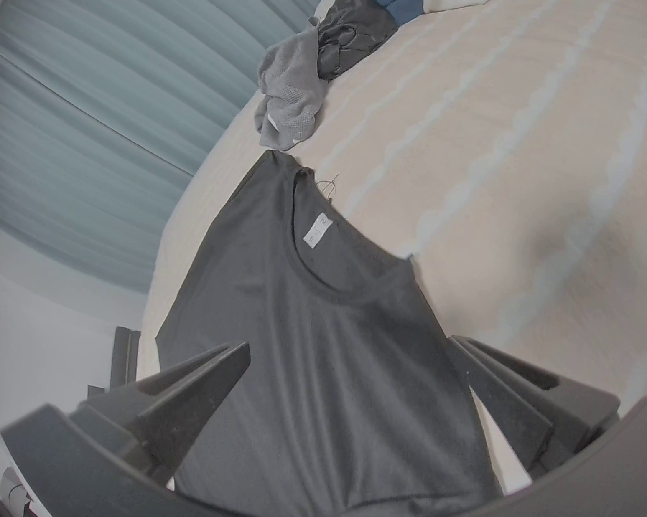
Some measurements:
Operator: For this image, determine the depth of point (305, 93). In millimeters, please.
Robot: Roughly 265 mm.
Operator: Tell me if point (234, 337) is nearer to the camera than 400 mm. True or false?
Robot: True
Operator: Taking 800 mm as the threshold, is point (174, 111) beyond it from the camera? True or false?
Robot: True
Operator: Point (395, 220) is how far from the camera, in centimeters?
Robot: 15.6 cm.
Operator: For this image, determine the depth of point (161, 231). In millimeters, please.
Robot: I'd say 1690 mm.
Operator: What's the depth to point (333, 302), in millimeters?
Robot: Its depth is about 168 mm.
